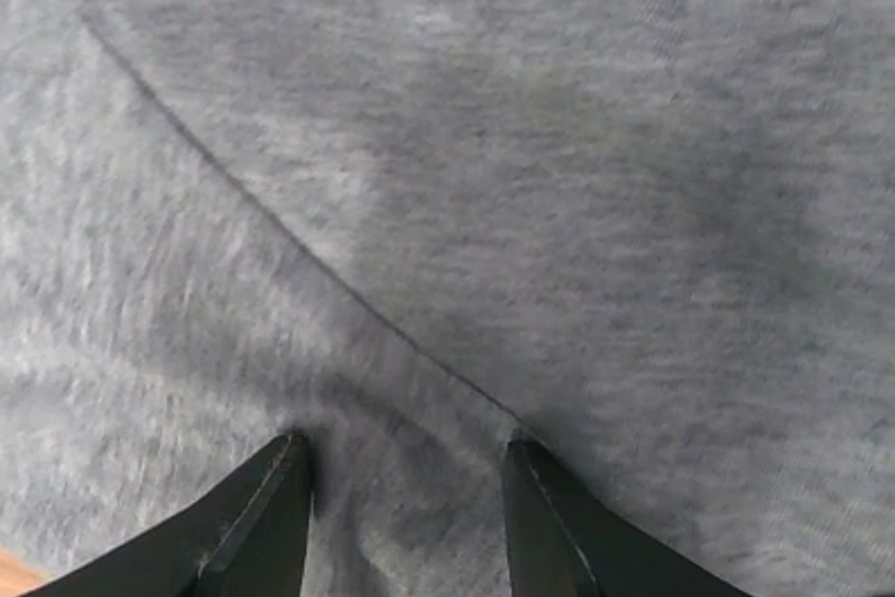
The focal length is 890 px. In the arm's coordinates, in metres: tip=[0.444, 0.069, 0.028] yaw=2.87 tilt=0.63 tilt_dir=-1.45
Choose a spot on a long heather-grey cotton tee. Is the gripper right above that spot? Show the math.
Long heather-grey cotton tee: pixel (681, 147)
Where the gripper would land: (401, 461)
Offset right in the picture ≈ 0.041 m
Offset up in the picture ≈ 0.054 m
Picture right, in the arm's axes = (cos(yaw), sin(yaw)) = (cos(2.87), sin(2.87)) = (-0.963, 0.268)
Picture up, in the arm's axes = (-sin(yaw), cos(yaw)) = (-0.268, -0.963)
Move = offset right · picture right + offset up · picture up = 0.041 · (-0.963, 0.268) + 0.054 · (-0.268, -0.963) = (-0.054, -0.041) m
Goal = tip + move = (0.444, 0.069) + (-0.054, -0.041) = (0.390, 0.028) m
Distance to move = √((-0.054)² + (-0.041)²) = 0.068 m
Lined up (within 0.02 m)? 0.068 ≥ 0.02, so no
